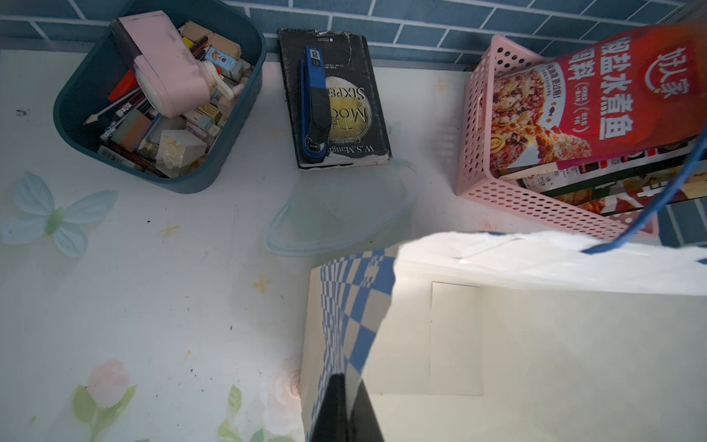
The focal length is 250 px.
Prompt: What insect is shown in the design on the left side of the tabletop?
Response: A pale blue butterfly

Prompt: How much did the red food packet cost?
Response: Can't tell from the photo

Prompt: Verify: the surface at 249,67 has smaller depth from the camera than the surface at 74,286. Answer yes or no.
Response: no

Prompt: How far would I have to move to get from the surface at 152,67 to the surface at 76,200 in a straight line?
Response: about 181mm

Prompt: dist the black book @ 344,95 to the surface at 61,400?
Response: about 498mm

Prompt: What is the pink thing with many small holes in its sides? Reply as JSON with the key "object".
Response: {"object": "basket"}

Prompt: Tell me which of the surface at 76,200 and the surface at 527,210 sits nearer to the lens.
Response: the surface at 76,200

